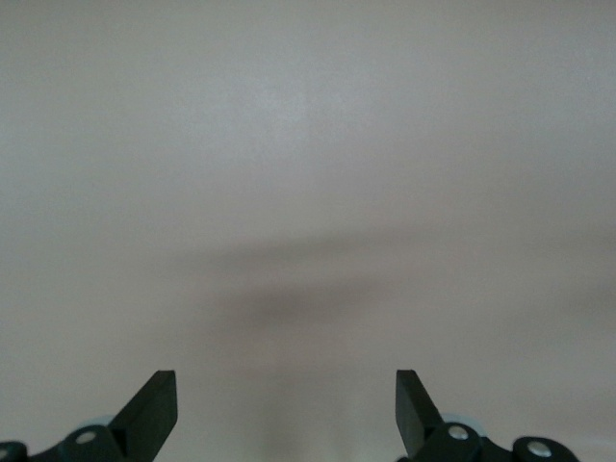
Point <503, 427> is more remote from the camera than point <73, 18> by 14.1 centimeters.
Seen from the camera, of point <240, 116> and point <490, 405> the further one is point <490, 405>.
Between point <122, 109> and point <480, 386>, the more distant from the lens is point <480, 386>.
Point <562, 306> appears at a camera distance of 59.4 centimeters.
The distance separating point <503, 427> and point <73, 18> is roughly 90.0 centimeters.
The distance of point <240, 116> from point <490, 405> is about 61.2 centimeters.
